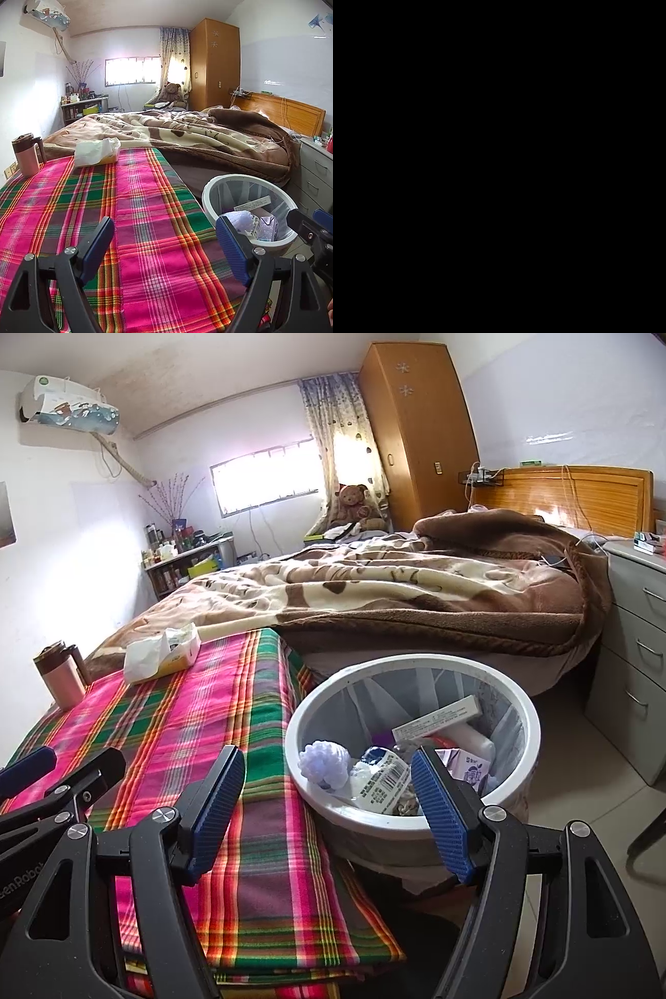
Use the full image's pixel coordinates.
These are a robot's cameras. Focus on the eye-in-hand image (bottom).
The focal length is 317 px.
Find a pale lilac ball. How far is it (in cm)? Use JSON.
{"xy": [325, 764], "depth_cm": 21.9}
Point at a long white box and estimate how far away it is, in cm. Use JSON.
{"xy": [437, 717], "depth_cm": 32.9}
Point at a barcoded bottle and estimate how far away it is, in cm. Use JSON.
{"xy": [381, 779], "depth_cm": 23.6}
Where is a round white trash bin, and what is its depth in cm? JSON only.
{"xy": [414, 661], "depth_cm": 37.5}
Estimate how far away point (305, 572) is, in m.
1.060
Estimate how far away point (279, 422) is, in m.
2.130
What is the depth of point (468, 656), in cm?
60.9
